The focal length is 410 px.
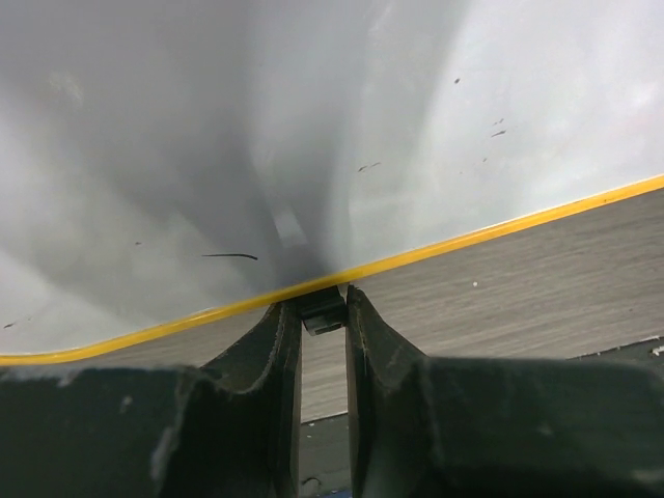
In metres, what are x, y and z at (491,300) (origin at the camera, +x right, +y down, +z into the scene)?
(0.066, 0.020, 0.170)

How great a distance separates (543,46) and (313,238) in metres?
0.095

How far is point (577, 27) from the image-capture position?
12.2 cm

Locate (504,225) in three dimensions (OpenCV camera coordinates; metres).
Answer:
(0.065, -0.010, 0.153)

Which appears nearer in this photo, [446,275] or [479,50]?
[479,50]

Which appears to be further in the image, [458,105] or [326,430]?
[326,430]

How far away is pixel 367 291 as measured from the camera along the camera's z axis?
0.518ft

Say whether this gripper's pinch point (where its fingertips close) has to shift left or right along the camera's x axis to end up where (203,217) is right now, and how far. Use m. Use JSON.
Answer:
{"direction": "left", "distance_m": 0.040}

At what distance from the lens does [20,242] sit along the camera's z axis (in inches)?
5.16

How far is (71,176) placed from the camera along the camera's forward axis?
125mm

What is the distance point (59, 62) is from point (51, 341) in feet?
0.322

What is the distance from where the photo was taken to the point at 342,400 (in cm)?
18.4

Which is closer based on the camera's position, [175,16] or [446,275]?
[175,16]

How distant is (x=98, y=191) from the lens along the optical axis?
127mm

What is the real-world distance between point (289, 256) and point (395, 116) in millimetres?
60

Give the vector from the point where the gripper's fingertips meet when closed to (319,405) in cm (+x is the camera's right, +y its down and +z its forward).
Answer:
(-0.3, 5.1, 3.4)

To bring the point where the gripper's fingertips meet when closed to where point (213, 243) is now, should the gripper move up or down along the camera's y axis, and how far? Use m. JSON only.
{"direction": "up", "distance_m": 0.021}

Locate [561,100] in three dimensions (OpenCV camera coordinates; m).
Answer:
(0.075, -0.050, 0.133)

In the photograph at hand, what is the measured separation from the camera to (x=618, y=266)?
173mm

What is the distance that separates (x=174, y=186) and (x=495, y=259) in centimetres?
12.1

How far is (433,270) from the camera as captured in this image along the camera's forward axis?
158 millimetres

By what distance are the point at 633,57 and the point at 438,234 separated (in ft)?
0.273

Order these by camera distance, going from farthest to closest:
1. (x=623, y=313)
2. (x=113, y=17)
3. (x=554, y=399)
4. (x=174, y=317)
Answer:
(x=623, y=313) → (x=174, y=317) → (x=113, y=17) → (x=554, y=399)

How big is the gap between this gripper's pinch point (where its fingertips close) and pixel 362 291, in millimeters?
17

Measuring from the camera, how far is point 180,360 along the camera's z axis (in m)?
0.161

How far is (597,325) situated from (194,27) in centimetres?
20.3

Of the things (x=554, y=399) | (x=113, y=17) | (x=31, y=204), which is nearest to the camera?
(x=554, y=399)
